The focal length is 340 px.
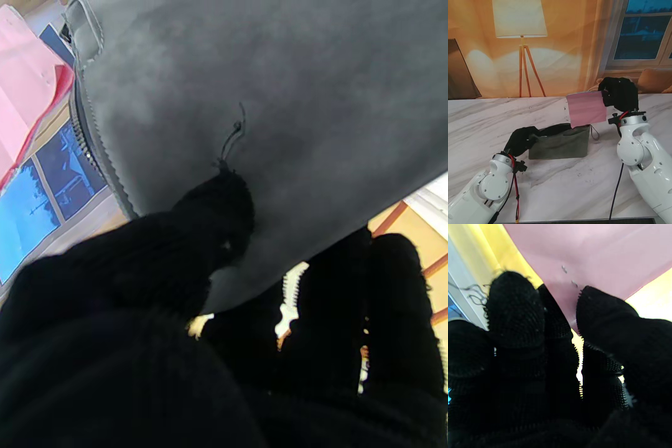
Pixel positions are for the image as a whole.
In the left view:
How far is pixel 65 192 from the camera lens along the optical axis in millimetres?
685

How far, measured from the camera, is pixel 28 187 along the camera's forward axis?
727mm

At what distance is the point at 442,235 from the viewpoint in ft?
1.559

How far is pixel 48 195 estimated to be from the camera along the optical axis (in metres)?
0.700

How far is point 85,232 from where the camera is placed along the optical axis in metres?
0.642

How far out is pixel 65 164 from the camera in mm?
709

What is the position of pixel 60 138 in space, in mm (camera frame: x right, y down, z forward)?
(-364, -190, 738)

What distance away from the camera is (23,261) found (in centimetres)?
67.4

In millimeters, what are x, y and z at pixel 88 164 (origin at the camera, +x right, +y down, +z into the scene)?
(-279, -121, 687)

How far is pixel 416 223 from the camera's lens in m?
0.499

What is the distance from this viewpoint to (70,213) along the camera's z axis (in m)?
0.666
